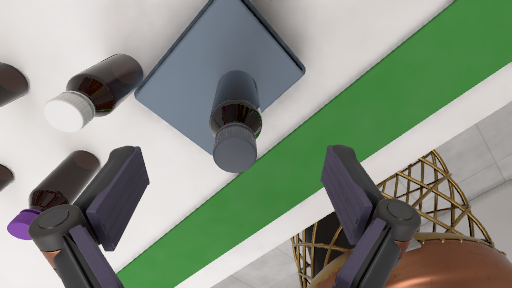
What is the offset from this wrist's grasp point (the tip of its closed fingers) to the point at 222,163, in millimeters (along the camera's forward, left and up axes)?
(-13, 6, 1)

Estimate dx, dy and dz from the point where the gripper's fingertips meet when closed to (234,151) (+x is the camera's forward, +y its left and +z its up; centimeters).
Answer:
(-1.6, 0.0, 0.7)

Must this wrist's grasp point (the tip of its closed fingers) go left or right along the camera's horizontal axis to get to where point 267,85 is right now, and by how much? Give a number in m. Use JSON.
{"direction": "right", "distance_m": 0.020}

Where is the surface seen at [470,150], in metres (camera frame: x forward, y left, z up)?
(1.187, -1.028, -0.031)

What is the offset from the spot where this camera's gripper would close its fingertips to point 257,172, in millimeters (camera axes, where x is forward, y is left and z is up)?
(155, -12, -23)

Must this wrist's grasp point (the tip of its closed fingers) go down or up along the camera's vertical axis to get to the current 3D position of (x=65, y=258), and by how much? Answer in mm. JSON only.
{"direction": "down", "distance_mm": 27}

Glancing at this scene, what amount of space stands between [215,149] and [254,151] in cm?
1.9

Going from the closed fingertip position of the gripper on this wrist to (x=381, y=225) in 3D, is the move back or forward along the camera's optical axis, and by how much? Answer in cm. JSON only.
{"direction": "back", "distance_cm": 4.9}

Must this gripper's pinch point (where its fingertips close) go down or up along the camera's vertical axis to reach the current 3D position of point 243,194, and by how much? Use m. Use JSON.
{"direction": "down", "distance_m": 0.052}

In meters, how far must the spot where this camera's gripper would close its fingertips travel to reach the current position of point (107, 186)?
0.061

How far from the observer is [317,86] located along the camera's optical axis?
243mm

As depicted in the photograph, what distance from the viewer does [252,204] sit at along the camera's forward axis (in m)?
0.318

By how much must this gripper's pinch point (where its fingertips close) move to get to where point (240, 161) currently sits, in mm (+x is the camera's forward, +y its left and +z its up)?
(-13, -3, 2)

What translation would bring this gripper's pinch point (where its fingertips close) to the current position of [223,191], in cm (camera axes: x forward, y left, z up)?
(16.8, 2.9, -4.8)

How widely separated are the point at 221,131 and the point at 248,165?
2.2 centimetres

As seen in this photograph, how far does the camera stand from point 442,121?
0.272 metres

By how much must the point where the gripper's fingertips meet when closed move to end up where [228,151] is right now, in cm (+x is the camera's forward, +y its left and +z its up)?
(-1.6, 0.3, 0.7)

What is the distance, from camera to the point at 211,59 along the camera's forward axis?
0.188m

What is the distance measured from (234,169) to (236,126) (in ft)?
0.072

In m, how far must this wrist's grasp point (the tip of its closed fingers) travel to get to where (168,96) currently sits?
0.102
